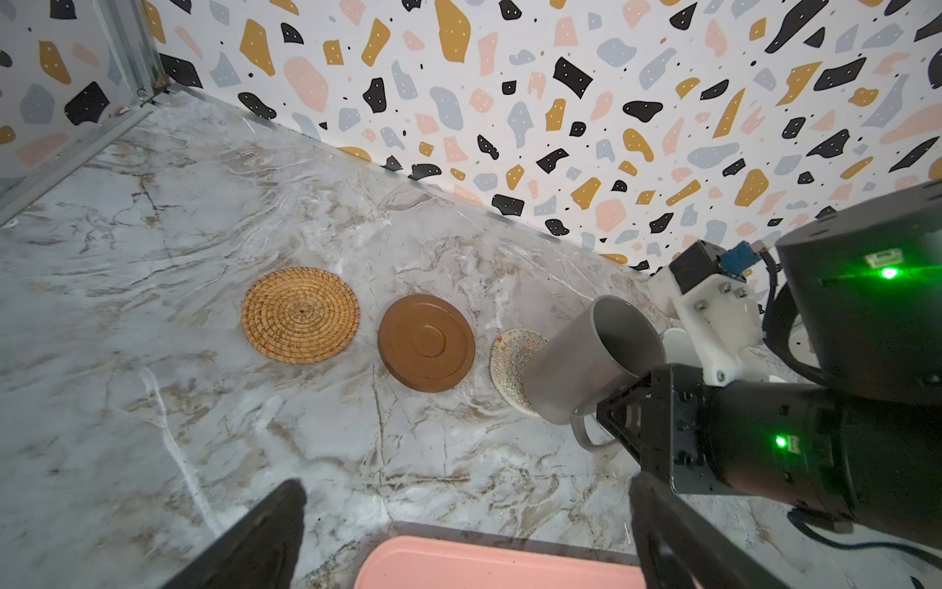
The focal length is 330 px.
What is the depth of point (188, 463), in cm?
24.6
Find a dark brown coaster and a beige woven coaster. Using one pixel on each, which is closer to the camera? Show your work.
Dark brown coaster: at (427, 338), depth ~ 36.9 cm
Beige woven coaster: at (299, 307), depth ~ 33.5 cm
Comparison: 33.5 < 36.9
Closer: beige woven coaster
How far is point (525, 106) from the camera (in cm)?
45.7
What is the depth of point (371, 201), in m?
0.458
